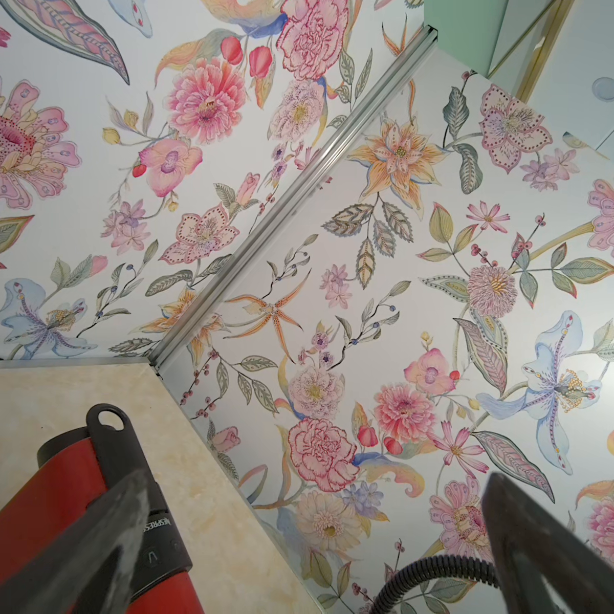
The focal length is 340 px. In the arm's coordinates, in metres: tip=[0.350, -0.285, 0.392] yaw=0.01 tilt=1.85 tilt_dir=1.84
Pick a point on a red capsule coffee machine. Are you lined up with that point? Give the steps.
Red capsule coffee machine: at (91, 459)
Going straight down, the gripper lands: below the picture
Gap right in the picture ≈ -0.076 m
Gap up in the picture ≈ 0.170 m
Picture right, in the arm's axes = (cos(yaw), sin(yaw)) = (cos(0.01), sin(0.01)) = (1.000, 0.010)
Picture up, in the arm's axes = (-sin(yaw), cos(yaw)) = (-0.010, 1.000)
Move = gap right × picture right + gap up × picture up = -0.076 × (1.000, 0.010) + 0.170 × (-0.010, 1.000) = (-0.078, 0.169) m
New position = tip + move = (0.350, -0.285) + (-0.078, 0.169) = (0.272, -0.116) m
Length of the move = √((-0.078)² + 0.169²) = 0.186 m
Lined up (within 0.02 m)? 0.186 ≥ 0.02, so no
